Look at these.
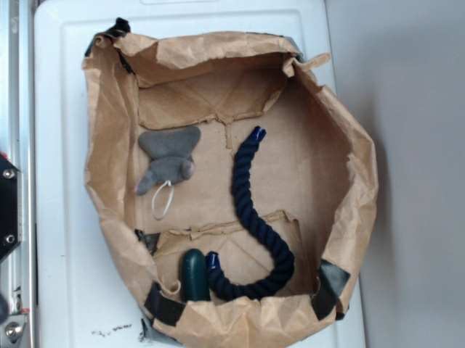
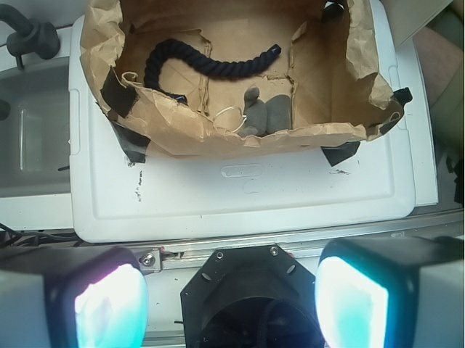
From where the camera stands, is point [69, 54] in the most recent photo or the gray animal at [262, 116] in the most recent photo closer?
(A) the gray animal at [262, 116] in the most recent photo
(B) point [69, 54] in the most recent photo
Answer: A
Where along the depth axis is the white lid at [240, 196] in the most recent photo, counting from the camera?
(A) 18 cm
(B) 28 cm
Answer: B
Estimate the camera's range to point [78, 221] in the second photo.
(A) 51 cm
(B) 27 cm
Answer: B
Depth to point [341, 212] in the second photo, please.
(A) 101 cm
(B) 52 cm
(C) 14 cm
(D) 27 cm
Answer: D
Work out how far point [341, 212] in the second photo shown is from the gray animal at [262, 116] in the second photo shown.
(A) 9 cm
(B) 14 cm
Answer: B
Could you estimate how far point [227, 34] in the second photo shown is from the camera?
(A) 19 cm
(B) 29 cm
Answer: B
